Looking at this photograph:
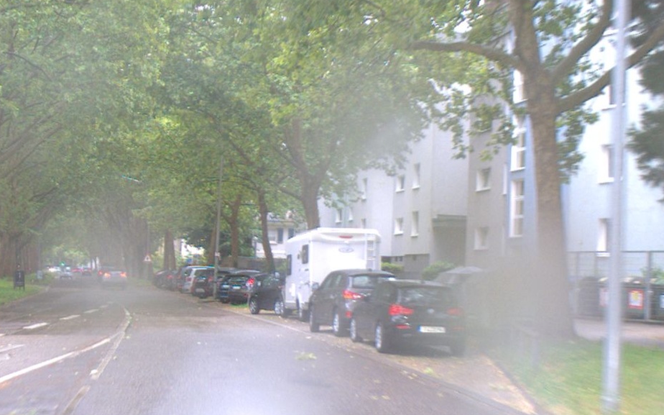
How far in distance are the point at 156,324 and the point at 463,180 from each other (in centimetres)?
4038

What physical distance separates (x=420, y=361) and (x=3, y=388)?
25.2 feet

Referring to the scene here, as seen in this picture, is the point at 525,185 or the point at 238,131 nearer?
the point at 525,185

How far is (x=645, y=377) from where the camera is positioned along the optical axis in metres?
15.3

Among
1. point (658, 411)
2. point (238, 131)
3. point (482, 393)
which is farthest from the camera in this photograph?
point (238, 131)

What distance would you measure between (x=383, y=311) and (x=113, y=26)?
65.3 feet

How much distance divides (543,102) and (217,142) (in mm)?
39509

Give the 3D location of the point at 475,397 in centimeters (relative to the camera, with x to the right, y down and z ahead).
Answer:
(177, 223, 1427)

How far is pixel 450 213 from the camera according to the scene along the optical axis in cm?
6756

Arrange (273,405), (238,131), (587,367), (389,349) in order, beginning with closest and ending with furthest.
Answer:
(273,405), (587,367), (389,349), (238,131)

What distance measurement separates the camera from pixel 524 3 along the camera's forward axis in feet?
71.3

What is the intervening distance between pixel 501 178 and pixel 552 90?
103ft

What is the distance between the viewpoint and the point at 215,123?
5275cm

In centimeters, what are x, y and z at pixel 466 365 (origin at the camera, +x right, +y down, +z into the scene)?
(222, 250, 1910)

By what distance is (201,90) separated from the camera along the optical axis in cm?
5141

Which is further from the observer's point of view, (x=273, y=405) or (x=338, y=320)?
(x=338, y=320)

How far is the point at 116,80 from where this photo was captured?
41.6 meters

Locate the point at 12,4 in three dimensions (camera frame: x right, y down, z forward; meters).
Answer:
(-10.14, -6.11, 37.08)

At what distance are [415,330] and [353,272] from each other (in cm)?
544

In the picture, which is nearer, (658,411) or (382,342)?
(658,411)

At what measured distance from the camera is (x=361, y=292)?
27.9 m

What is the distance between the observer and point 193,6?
21211mm

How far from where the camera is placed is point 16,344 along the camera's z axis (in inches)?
856
